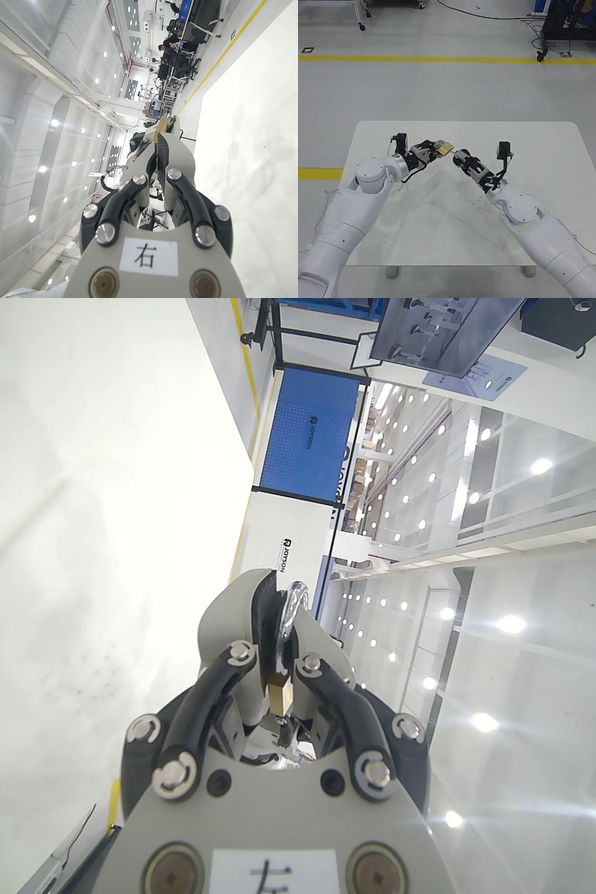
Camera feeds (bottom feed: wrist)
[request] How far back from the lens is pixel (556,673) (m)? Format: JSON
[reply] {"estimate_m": 4.712}
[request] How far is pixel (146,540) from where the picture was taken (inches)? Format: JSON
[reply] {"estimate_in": 11.4}
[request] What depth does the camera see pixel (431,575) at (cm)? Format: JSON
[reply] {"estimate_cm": 679.5}
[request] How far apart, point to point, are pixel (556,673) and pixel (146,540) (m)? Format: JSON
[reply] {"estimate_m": 6.653}
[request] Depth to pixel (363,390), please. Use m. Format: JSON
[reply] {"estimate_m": 3.264}
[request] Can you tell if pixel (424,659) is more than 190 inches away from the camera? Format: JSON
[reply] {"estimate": true}
